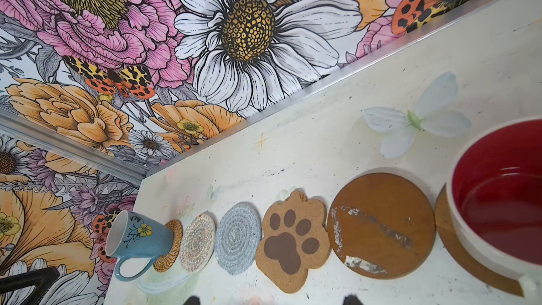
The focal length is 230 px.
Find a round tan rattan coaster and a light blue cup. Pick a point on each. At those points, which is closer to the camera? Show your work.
Round tan rattan coaster: at (505, 284), depth ≈ 18.0 cm
Light blue cup: at (138, 237), depth ≈ 43.0 cm
Depths: 18.0 < 43.0
Answer: round tan rattan coaster
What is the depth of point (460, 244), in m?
0.199
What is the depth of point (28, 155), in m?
0.606
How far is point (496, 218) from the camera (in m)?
0.190
